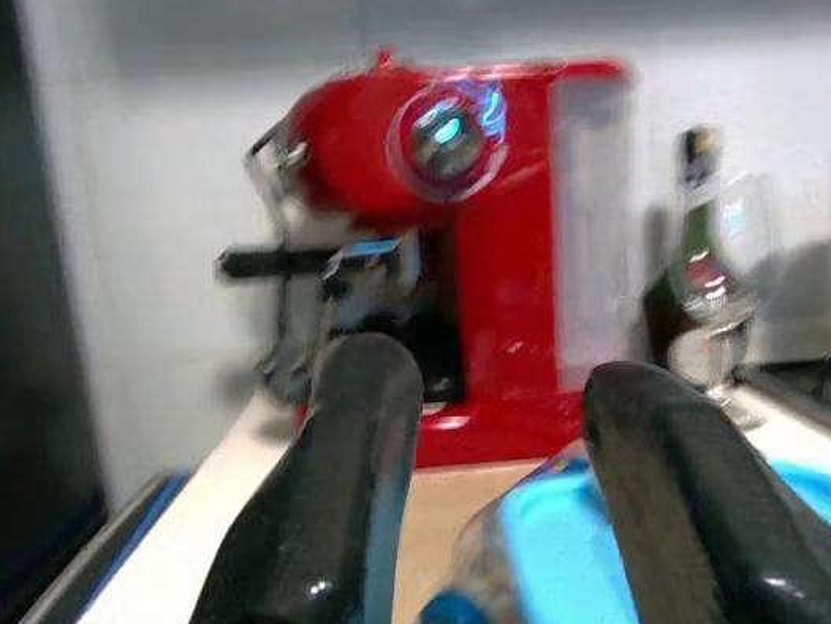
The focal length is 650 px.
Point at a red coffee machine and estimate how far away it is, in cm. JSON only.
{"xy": [475, 179], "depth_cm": 42.3}
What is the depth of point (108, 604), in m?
0.318
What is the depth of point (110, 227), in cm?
62.2
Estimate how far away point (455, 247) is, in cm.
44.9
